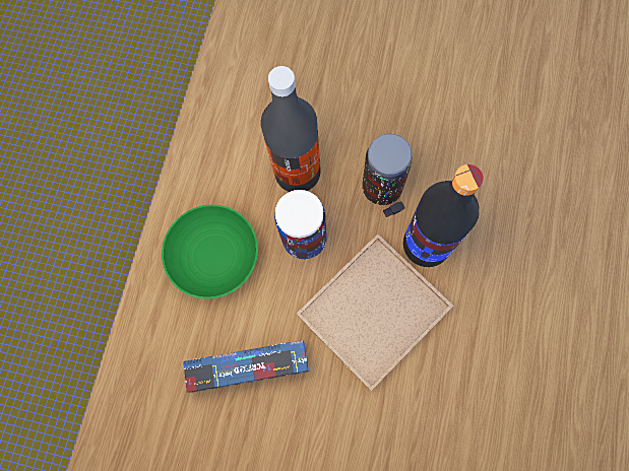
The camera's distance to the jar near [386, 169] comes out to 0.81 m.
Relative to the camera, pixel [166, 264] sits at a depth of 0.90 m.
The estimated distance from the jar near [386, 169] to pixel [349, 283] is 0.20 m.
Weighing pixel [349, 283] against the bottle near [291, 134] for camera distance, the nearer is the bottle near [291, 134].
The distance separating the tray near [374, 311] and pixel [502, 289] is roughly 0.20 m.
